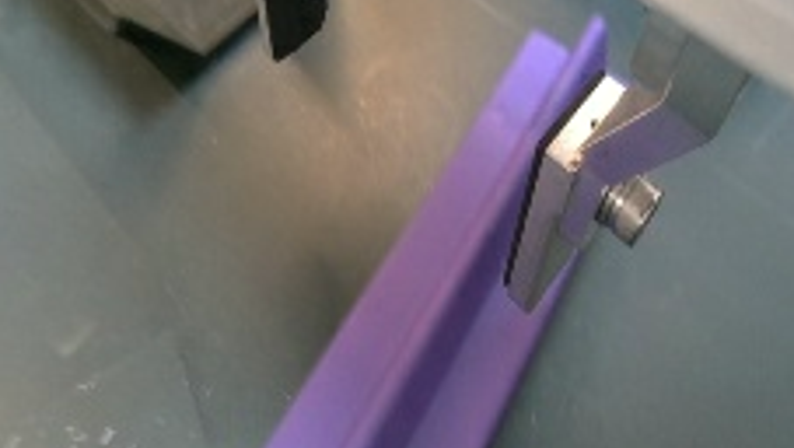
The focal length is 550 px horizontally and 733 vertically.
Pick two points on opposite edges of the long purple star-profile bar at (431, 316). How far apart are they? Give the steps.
Actual size ≈ 4.3 cm
Edges: (369, 286), (526, 364)
Apparent size = √((526 − 369)² + (364 − 286)²) = 175 px
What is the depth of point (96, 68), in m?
0.226
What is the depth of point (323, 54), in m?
0.227
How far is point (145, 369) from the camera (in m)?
0.169
